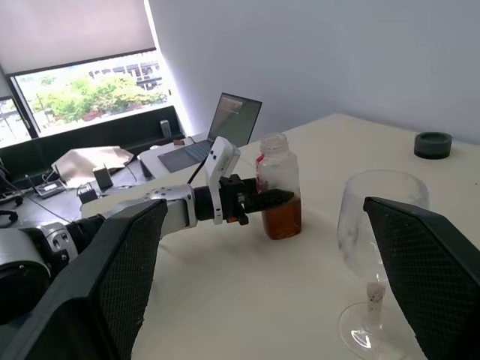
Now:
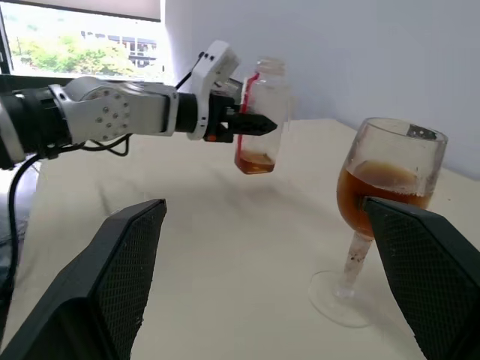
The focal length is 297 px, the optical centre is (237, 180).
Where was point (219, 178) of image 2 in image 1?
hidden
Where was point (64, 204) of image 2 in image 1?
hidden
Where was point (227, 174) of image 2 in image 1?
hidden
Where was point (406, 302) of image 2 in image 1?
on the gripper
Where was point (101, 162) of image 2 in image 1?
hidden
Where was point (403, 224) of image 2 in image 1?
on the gripper
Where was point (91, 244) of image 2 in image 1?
on the gripper
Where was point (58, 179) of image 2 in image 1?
hidden
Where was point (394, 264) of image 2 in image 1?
on the gripper
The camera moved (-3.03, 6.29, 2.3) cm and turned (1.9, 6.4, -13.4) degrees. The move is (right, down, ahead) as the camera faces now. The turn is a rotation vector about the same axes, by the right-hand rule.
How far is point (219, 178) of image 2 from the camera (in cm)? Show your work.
In image 1: hidden, so can't triangulate
Depth ≈ 51.2 cm
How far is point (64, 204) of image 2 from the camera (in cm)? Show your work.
In image 1: hidden, so can't triangulate
Depth ≈ 39.5 cm
